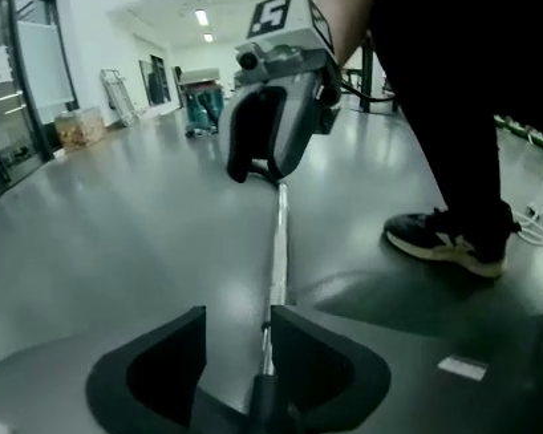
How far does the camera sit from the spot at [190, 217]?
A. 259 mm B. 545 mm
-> B
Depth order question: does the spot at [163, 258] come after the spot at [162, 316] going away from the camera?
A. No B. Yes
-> B
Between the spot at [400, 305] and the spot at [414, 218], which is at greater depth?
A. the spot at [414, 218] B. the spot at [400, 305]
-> A
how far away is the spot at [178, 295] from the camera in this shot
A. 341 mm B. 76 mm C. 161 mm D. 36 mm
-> A
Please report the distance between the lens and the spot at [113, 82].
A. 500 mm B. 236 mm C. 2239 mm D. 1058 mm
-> C
